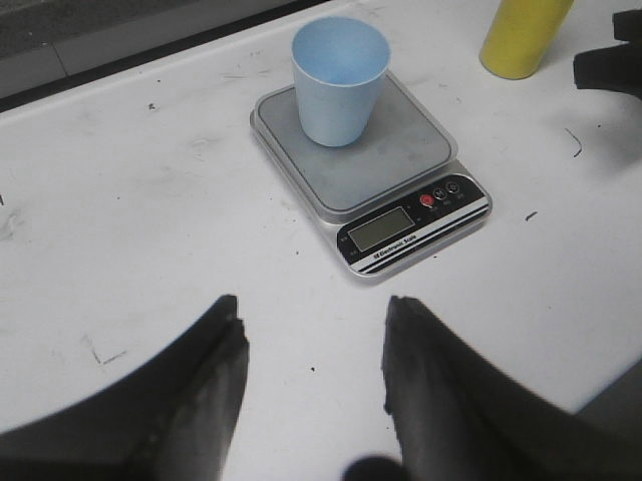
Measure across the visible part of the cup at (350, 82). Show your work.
Physical span ≈ 6.6 cm
Edges: (294, 82), (382, 82)
Span in the image = 382 − 294 = 88 px
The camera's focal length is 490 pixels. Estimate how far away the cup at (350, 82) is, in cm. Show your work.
Depth = focal length × physical span ÷ span in the image = 490 × 6.6 ÷ 88 = 36.8 cm
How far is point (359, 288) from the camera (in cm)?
39.7
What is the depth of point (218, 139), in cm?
47.0
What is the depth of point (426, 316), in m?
0.107
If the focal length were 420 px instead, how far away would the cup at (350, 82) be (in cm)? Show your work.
Depth = focal length × physical span ÷ span in the image = 420 × 6.6 ÷ 88 = 31.5 cm
